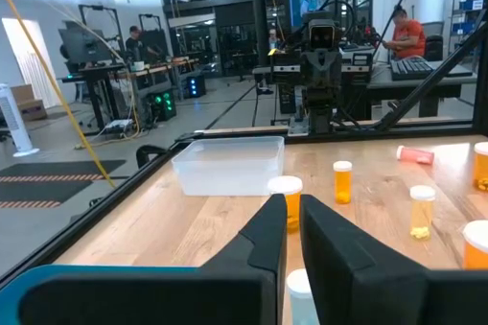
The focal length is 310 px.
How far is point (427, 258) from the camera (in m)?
0.340
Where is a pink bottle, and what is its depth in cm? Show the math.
Pixel: (412, 155)
Opposite edges: (397, 152), (433, 158)
Apparent size = sqrt((433 - 397)^2 + (158 - 152)^2) = 36 px
True size ≈ 6.4 cm
Depth = focal length * true size / apparent size = 310 * 6.4 / 36 = 55.1 cm
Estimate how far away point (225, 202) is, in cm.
50.7
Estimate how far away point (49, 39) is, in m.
4.588
